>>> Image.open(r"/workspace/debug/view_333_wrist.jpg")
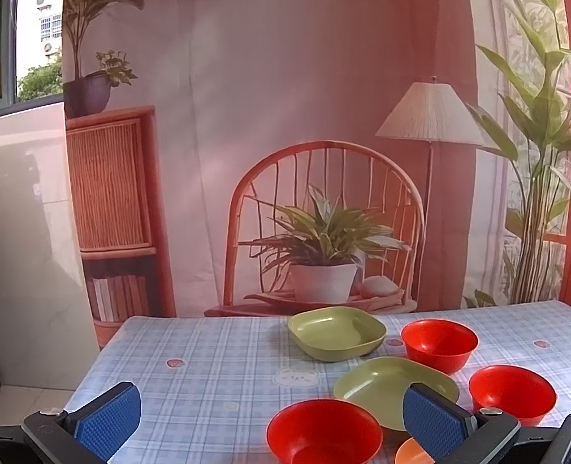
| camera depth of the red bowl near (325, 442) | 40.5 cm. |
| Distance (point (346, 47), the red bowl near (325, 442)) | 63.9 cm. |
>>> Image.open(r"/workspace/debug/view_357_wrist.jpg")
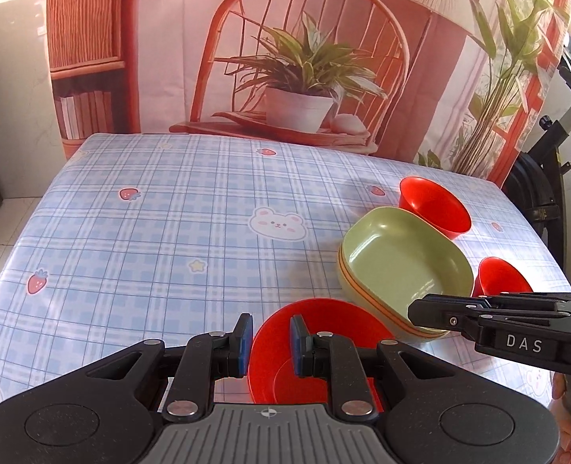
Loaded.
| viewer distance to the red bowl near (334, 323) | 21.6 cm. |
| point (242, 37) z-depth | 42.0 cm. |
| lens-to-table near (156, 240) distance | 27.7 cm. |
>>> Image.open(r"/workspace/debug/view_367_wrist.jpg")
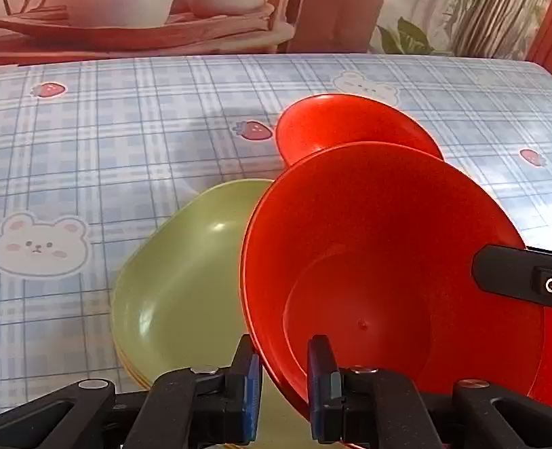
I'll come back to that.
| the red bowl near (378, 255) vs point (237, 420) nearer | Point (237, 420). |
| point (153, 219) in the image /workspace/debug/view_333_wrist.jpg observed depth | 78.7 cm. |
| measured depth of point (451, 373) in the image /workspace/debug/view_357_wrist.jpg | 6.7 cm. |
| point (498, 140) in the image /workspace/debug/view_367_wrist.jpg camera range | 43.0 cm. |
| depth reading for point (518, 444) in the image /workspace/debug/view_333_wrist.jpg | 7.9 cm. |
